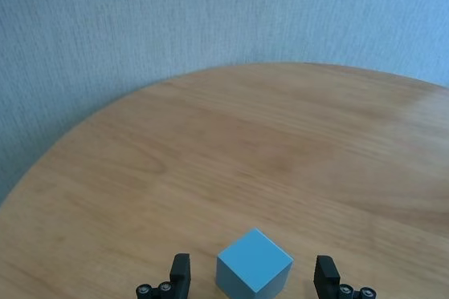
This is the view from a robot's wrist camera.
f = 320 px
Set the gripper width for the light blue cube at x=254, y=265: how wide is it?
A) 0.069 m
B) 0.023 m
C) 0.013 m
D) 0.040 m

D

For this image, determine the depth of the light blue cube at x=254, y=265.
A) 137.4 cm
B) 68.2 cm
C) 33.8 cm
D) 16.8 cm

D

